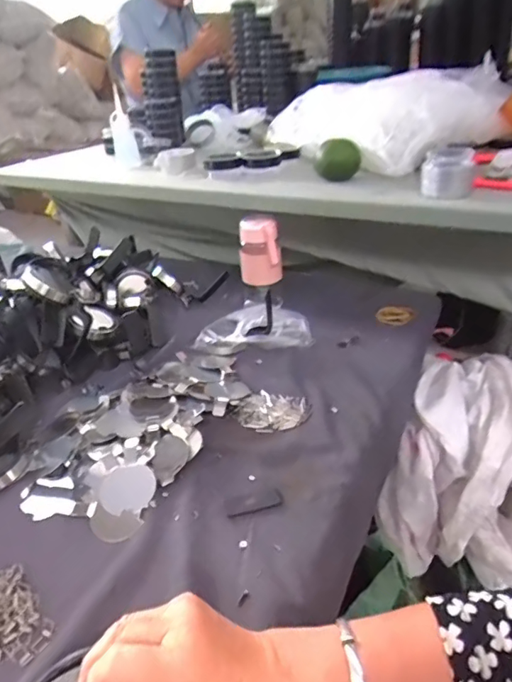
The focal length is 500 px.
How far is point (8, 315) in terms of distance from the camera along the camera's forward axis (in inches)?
24.59

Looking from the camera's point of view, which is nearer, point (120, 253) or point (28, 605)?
point (28, 605)

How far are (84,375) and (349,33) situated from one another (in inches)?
59.73

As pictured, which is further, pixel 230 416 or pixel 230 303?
pixel 230 303

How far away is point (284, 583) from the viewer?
0.42 meters

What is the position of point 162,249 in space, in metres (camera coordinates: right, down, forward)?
(-0.227, -0.222, 1.219)

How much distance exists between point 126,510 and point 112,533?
24mm

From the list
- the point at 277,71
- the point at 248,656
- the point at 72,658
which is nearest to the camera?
the point at 248,656

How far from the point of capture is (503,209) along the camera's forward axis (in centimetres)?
64.0

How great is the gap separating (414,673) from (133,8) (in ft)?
5.83

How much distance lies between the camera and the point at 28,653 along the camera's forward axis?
1.257ft

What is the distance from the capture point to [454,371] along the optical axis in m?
0.78

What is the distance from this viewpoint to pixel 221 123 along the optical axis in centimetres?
123.9

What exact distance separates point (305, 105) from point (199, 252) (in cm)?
39.0

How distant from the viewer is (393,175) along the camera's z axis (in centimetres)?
78.2

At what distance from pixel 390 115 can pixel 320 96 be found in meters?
0.19

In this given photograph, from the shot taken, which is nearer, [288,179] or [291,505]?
[291,505]

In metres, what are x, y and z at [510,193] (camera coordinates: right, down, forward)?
(0.355, -0.205, 0.699)

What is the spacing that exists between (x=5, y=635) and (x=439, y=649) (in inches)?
12.76

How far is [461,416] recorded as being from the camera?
2.427ft

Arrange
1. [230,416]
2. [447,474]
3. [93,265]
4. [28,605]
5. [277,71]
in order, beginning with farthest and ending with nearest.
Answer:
1. [277,71]
2. [93,265]
3. [447,474]
4. [230,416]
5. [28,605]

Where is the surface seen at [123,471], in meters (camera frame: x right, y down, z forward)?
(-0.138, 0.136, 0.519)

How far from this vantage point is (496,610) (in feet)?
1.08
